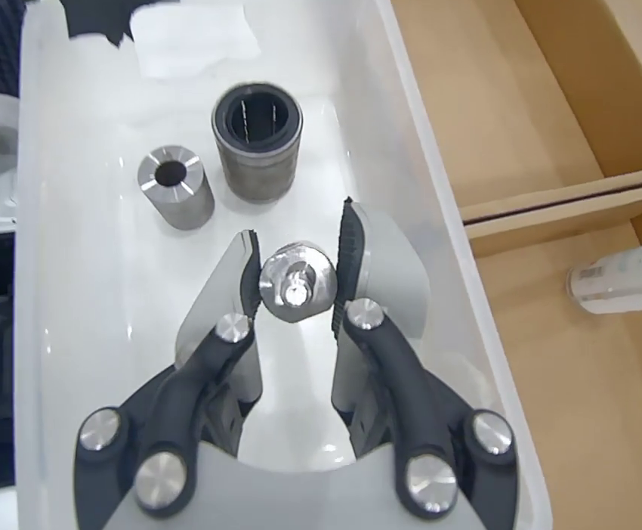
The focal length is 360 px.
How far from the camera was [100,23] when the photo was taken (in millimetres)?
184

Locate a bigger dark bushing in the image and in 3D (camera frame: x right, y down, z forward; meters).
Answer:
(257, 152), at (-0.037, -0.062, 0.194)

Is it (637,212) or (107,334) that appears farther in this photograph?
(637,212)

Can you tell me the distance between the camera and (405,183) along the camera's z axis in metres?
0.201

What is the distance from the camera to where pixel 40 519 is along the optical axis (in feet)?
0.399

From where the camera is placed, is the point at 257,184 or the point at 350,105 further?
the point at 350,105

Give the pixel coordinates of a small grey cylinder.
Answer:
(176, 187)

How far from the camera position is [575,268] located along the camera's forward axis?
27.5cm

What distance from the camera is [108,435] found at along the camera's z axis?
70mm

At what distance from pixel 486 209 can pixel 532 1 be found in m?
0.266

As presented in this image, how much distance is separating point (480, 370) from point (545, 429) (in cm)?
13.5

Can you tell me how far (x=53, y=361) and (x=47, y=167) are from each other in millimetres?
88

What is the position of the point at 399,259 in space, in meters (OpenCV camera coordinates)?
(0.021, -0.001, 0.103)

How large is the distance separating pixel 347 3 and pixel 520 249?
212mm

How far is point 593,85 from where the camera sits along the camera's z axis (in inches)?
11.30

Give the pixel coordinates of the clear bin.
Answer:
(415, 97)

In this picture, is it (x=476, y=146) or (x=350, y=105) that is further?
(x=476, y=146)

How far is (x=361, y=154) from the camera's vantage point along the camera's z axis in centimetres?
26.6

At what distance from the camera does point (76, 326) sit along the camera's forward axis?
0.226m

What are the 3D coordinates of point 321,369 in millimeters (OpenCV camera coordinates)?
(-2, 69, 245)
